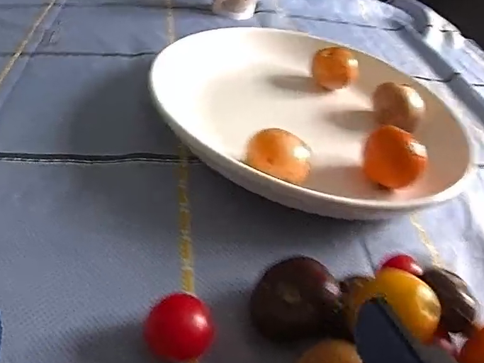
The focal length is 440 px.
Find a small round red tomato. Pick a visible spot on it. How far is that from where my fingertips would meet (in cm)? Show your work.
Where the fingertips would meet: pixel (176, 295), depth ~ 13.1 cm
Small round red tomato: pixel (177, 327), depth ~ 17.2 cm
Ahead = object depth - fingertip depth = 17.2 - 13.1 = 4.1 cm
Right of the fingertips ~ 0.0 cm
Down from the fingertips ~ 2.5 cm
Total distance = sqrt(ahead**2 + right**2 + down**2) = sqrt(4.1**2 + 0.0**2 + 2.5**2) = 4.8 cm
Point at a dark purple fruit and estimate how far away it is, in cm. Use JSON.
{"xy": [295, 301], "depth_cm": 18.6}
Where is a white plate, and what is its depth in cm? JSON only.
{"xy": [220, 84], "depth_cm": 36.3}
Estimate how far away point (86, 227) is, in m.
0.243
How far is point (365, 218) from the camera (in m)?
0.230
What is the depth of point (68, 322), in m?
0.195
